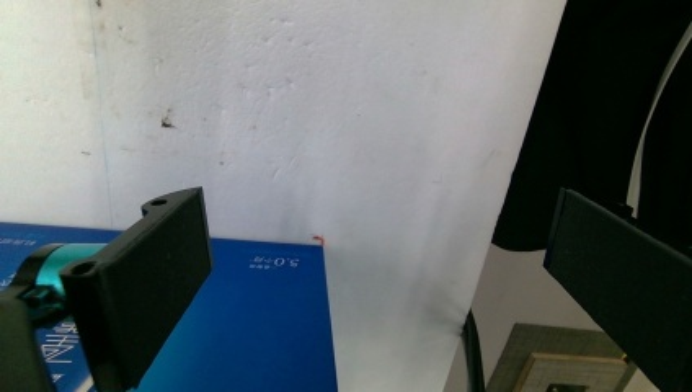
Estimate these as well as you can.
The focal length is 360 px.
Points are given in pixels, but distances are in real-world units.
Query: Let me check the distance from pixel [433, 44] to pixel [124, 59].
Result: I'd say 198 millimeters.
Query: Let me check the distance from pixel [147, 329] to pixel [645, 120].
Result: I'd say 427 millimeters.
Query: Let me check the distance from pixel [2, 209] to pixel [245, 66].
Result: I'd say 195 millimeters.
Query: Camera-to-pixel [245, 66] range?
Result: It's about 228 millimeters away.
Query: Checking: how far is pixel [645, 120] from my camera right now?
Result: Depth: 333 millimeters.
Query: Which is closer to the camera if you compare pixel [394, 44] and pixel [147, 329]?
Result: Pixel [147, 329] is closer.
